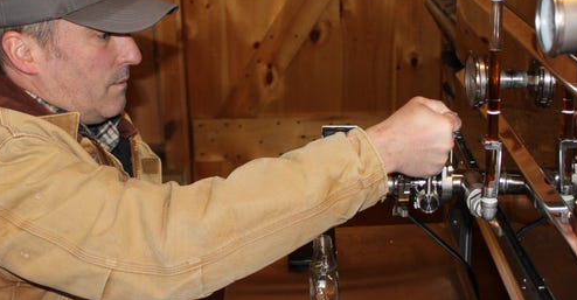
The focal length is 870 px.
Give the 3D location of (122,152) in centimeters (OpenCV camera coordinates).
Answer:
(-35, 0, 181)

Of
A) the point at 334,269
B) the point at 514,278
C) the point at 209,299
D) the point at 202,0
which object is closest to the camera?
the point at 514,278

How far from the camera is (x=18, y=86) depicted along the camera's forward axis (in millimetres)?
1491

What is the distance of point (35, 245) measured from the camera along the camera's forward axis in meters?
1.18

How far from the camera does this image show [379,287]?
175 centimetres

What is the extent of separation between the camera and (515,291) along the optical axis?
4.98ft

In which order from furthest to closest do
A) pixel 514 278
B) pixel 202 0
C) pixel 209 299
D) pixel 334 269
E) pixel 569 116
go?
pixel 202 0, pixel 209 299, pixel 334 269, pixel 514 278, pixel 569 116

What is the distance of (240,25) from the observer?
378 cm

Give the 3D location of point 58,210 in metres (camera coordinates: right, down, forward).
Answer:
(-0.31, 0.08, 1.17)

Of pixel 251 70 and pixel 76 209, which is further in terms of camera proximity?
pixel 251 70

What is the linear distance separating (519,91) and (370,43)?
101 inches

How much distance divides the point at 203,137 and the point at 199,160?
0.11 metres

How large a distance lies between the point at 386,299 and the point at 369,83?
2277mm

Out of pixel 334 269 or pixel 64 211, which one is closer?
pixel 64 211

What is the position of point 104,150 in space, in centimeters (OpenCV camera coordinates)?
(-33, 0, 156)

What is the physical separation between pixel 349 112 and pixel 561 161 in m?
2.85

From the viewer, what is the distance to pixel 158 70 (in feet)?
12.5

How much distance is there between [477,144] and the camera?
1.72 m

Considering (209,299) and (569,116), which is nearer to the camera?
(569,116)

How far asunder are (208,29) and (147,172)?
82.6 inches

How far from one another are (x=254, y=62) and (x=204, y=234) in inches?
107

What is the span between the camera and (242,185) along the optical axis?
118cm

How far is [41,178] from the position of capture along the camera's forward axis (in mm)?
1202
